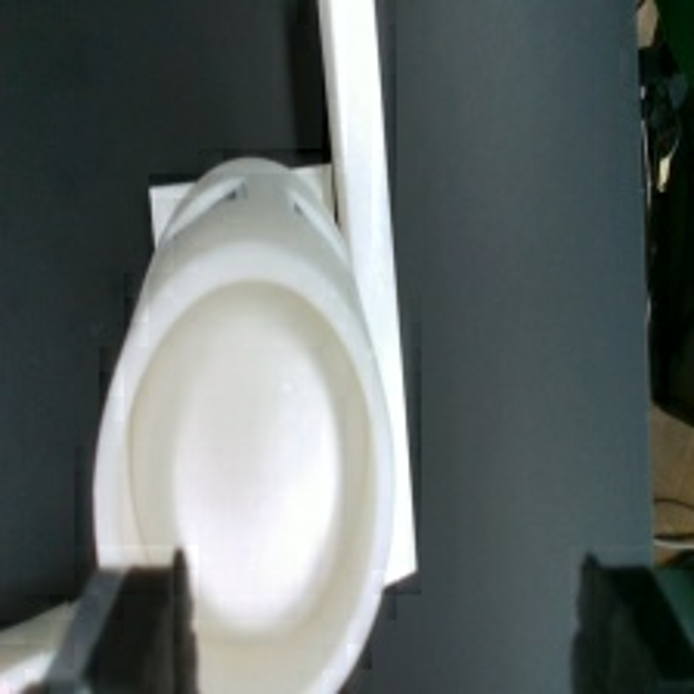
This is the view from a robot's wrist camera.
### What's the depth of the point at 456,243 in this frame? Roughly is fine. Reply in plain English.
269 millimeters from the camera.

### The point at 435,568 to the point at 106,308, how far? Roughly is fine. Reply in plain English.
Close to 191 millimeters.

### what is distance of the point at 165,94 to the camera
Roughly is fine. Reply in plain English.
Maybe 234 millimeters.

